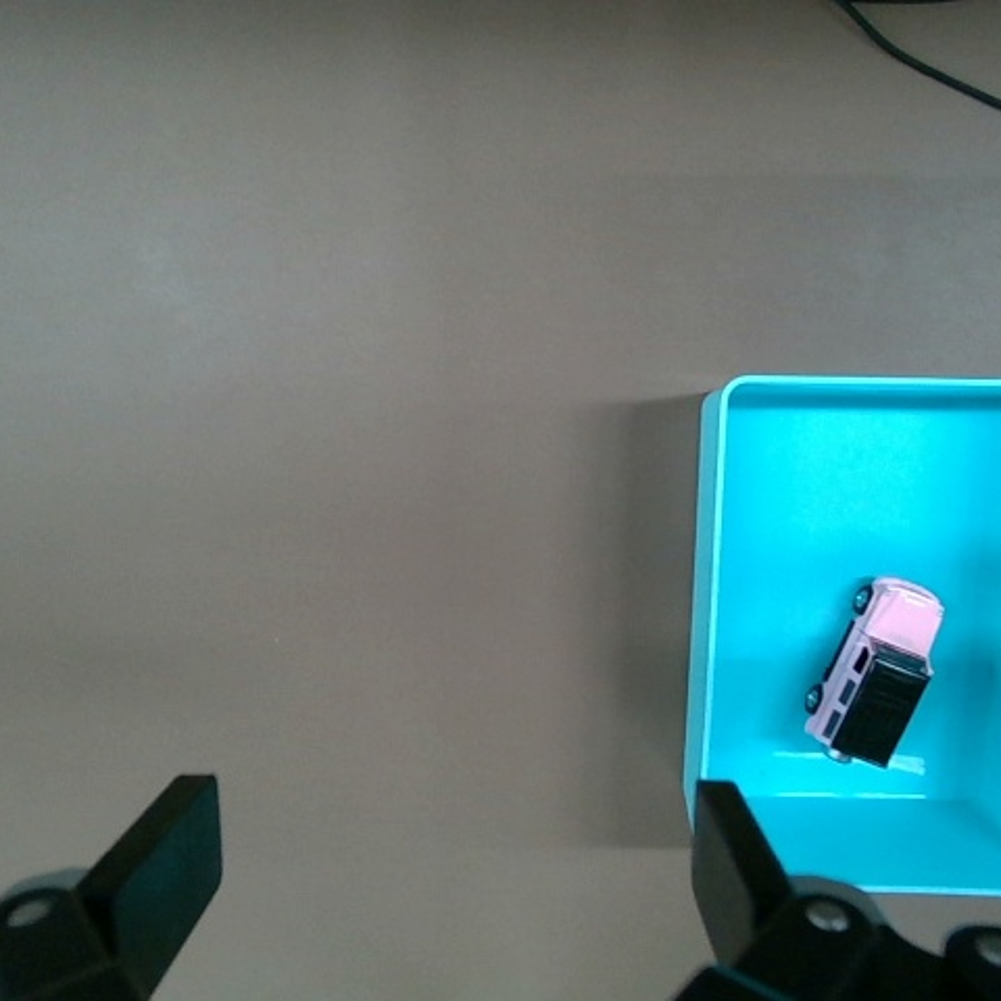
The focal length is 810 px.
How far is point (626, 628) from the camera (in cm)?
55.9
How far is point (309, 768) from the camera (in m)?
0.579
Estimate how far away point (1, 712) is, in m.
0.580
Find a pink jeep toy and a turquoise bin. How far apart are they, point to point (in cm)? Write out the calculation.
Pink jeep toy: pixel (862, 707), depth ≈ 50.3 cm
Turquoise bin: pixel (983, 491), depth ≈ 53.8 cm
Offset across the image ≈ 16.7 cm
Depth offset = 53.8 - 50.3 = 3.5 cm
Distance = √(offset across the image² + depth offset²) = √(16.7² + 3.5²) = 17.1 cm
